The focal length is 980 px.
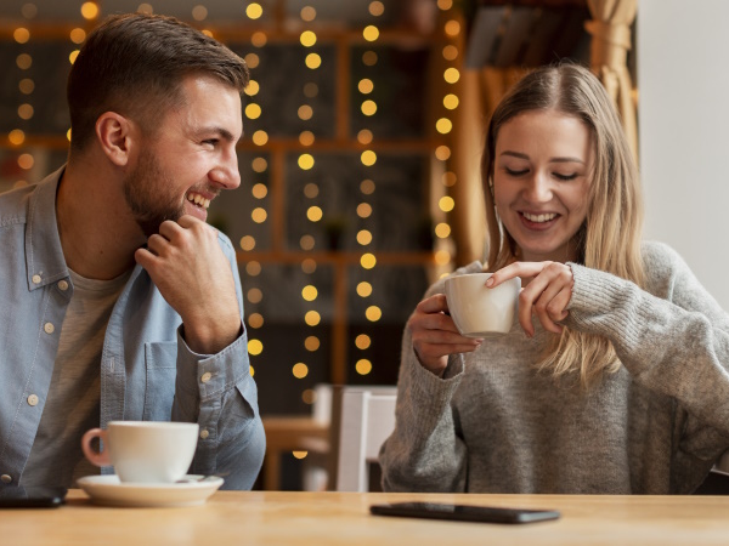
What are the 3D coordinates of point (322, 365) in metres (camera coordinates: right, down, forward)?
(-0.21, 0.48, 5.00)

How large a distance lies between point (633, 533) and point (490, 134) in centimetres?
98

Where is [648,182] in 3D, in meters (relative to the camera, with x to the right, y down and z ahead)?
(0.59, -0.19, 2.02)

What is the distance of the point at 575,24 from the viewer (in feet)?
8.62

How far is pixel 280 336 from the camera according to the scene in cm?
500

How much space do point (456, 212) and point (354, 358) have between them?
3.65 feet

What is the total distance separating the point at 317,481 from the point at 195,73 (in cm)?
287

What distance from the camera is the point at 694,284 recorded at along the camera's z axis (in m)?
1.46

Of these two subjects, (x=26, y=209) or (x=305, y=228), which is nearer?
(x=26, y=209)

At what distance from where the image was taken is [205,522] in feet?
2.65

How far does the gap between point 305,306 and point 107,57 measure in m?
3.53

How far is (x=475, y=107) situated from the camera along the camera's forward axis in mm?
4054

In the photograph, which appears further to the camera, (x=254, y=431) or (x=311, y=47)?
(x=311, y=47)

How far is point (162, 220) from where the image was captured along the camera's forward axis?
1467mm

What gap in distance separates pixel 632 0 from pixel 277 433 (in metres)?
2.18

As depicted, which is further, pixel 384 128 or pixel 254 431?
pixel 384 128

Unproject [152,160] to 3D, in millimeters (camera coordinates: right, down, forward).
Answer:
(-319, -169, 1475)

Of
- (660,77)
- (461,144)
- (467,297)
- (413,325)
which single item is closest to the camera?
(467,297)

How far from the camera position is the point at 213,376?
4.10 ft

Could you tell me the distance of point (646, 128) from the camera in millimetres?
2038

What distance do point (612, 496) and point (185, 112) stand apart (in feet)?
2.78

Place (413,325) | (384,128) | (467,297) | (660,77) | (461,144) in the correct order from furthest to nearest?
(384,128)
(461,144)
(660,77)
(413,325)
(467,297)

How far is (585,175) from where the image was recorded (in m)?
1.51
